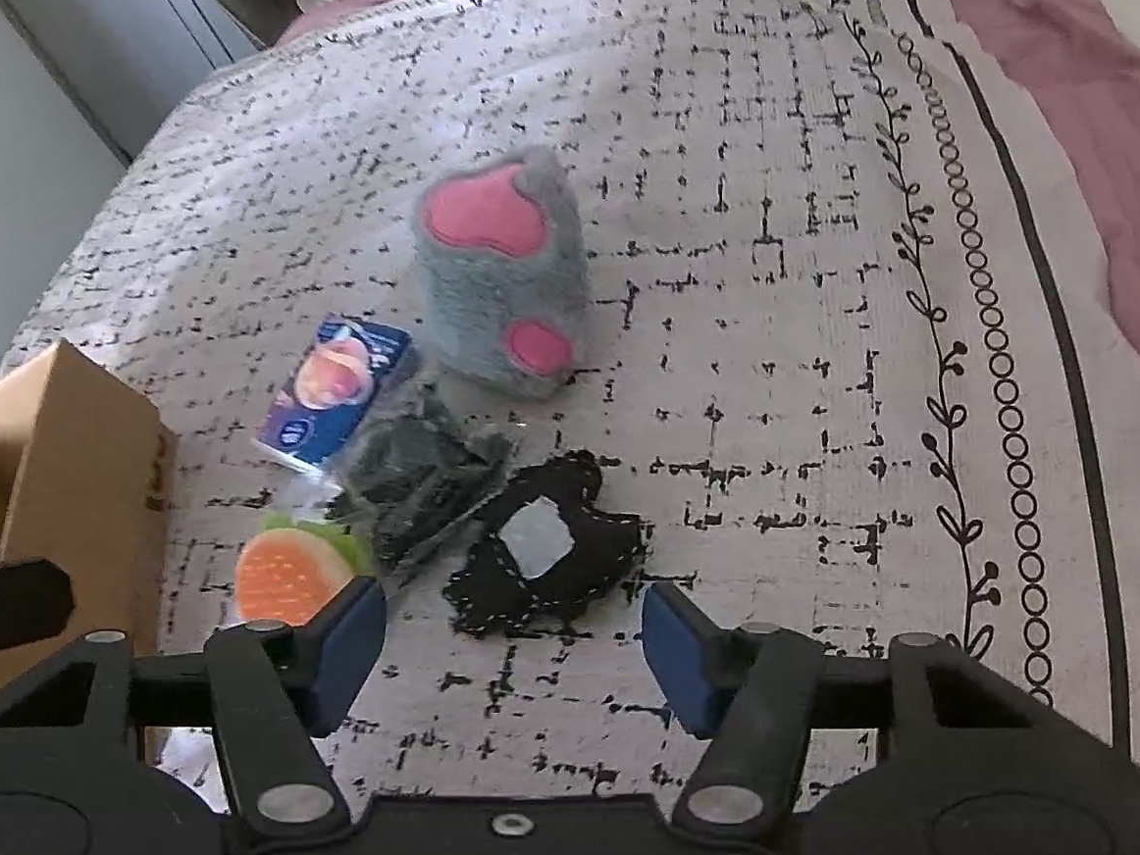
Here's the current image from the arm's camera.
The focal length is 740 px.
<question>Turn the photo upside down with a half-turn. Is the blue packet at (352,361) then to the right or left of the black stitched felt toy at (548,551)?</question>
<answer>right</answer>
<question>If a scanner bar swept this photo starting at its right side, which would it pass over sooner, the blue packet at (352,361) or the black stitched felt toy?</question>
<answer>the black stitched felt toy</answer>
<question>For a loop over y counting down from height-1 in top-left-origin pixel coordinates, which is reached first, the blue packet at (352,361) or the black stitched felt toy?</question>
<answer>the black stitched felt toy</answer>
<question>Moving the cardboard box at (58,458) which way, right or left, would make it more off-centre in the picture?</question>
<answer>left</answer>
